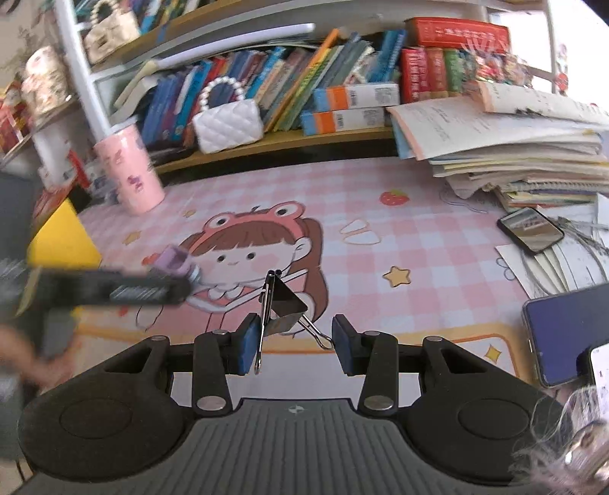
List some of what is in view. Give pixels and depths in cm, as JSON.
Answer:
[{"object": "black binder clip", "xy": [281, 308], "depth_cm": 13.4}, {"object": "mat", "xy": [418, 213], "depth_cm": 31.0}, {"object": "toy", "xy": [176, 261], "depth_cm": 27.1}]

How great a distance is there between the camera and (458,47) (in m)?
0.381

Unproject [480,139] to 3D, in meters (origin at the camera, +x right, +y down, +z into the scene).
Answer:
(0.196, -0.119, 0.235)

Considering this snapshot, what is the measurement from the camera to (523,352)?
154mm

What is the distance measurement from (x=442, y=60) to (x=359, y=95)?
22.7cm

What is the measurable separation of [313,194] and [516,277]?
0.919 feet

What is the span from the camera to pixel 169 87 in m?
0.499

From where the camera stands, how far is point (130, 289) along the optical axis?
0.512 ft

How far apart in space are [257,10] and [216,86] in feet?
0.600

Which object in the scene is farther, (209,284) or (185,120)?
(185,120)

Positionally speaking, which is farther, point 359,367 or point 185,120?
point 185,120

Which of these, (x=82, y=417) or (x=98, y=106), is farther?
(x=98, y=106)

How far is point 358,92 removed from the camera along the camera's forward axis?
41.7 cm

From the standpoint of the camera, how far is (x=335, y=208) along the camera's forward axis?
0.352m

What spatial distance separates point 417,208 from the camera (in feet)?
1.047

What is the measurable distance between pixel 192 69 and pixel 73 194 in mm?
491

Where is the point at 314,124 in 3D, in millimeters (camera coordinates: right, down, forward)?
(36, -228, 467)

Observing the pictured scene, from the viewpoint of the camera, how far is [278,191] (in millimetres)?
418
